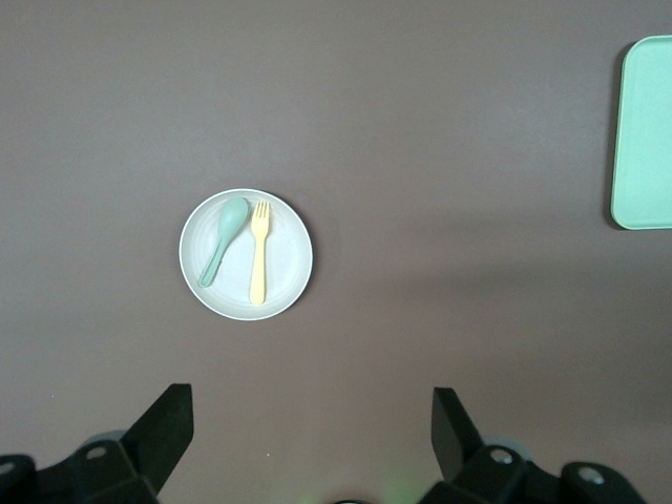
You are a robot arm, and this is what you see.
* **the plate width, estimated:** 201 mm.
* **camera-to-plate distance:** 623 mm.
